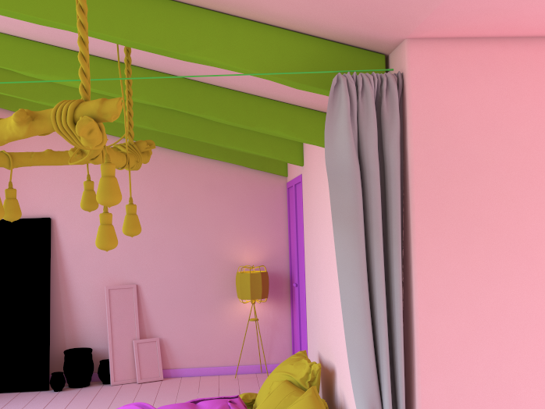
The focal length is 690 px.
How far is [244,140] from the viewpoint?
7548 mm

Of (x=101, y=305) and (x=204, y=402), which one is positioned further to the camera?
(x=101, y=305)

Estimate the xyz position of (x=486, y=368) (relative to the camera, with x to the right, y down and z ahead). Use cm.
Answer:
(107, 82, 344)

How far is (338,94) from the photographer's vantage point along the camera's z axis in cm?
352

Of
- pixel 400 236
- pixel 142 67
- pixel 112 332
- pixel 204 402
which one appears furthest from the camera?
pixel 112 332

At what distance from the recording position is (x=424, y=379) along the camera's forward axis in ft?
11.2

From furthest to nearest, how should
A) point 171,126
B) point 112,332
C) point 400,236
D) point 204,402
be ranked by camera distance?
point 112,332
point 171,126
point 204,402
point 400,236

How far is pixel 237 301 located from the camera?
9357 millimetres

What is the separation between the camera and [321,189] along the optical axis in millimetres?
6378

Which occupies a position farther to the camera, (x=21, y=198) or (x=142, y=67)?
(x=21, y=198)

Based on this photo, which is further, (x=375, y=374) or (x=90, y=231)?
(x=90, y=231)

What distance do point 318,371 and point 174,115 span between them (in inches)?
127

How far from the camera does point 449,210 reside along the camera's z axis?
345cm

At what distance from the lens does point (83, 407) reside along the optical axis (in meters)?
7.83

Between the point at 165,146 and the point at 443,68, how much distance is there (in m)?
6.17

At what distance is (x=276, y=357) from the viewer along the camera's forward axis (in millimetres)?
9374

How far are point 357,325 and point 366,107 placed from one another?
3.62ft

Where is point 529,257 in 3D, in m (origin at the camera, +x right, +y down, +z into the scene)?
(1.29, 0.27, 3.47)

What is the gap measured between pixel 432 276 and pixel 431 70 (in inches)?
40.3

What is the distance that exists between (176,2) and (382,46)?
1117mm

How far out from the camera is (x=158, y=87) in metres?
5.68

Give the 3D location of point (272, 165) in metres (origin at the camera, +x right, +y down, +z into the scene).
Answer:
(0.01, -0.53, 9.31)

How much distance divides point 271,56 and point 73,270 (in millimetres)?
6294
